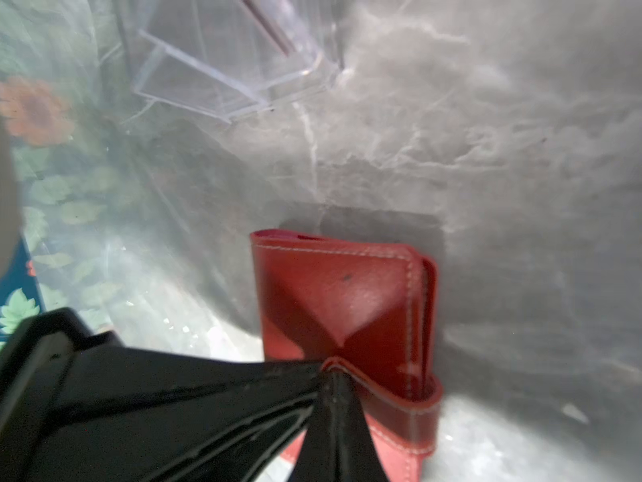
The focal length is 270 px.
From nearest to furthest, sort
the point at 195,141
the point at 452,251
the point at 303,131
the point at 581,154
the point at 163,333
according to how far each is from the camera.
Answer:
the point at 581,154 < the point at 452,251 < the point at 303,131 < the point at 195,141 < the point at 163,333

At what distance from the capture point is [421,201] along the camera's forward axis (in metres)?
0.086

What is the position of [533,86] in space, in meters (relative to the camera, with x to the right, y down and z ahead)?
(0.053, -0.036, 0.064)

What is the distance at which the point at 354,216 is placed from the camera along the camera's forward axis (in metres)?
0.101

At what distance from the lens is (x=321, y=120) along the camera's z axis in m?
0.100

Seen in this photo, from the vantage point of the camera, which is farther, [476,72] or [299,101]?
[299,101]

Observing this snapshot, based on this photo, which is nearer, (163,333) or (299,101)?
(299,101)

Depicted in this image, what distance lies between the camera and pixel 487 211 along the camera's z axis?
0.076m

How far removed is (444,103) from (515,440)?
103 mm

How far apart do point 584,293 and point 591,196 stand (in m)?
0.024

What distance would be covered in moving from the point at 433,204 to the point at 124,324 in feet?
1.028

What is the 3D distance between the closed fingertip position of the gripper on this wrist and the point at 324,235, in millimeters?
52

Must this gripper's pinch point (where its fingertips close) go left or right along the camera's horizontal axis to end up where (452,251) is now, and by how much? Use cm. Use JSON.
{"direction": "right", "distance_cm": 3.8}

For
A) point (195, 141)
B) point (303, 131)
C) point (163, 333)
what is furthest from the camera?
point (163, 333)

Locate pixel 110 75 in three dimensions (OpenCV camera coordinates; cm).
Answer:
(-13.6, -10.1, 18.0)

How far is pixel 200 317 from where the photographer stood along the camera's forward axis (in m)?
0.188

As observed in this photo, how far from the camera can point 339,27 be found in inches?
3.44

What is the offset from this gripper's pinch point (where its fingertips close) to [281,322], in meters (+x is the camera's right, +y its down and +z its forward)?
(-0.020, -0.016, 0.019)

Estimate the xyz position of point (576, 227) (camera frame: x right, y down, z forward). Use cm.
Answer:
(6.5, -0.3, 6.5)

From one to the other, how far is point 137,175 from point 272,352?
15.4cm

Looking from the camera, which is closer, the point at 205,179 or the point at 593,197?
the point at 593,197

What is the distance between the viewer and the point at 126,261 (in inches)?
9.36

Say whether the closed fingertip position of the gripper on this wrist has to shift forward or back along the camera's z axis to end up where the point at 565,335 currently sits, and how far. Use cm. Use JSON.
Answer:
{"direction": "back", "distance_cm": 2.3}

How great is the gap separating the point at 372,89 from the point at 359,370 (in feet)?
0.293

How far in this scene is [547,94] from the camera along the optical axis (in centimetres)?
6.2

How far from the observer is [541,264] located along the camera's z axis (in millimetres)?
71

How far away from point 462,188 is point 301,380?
3.02 inches
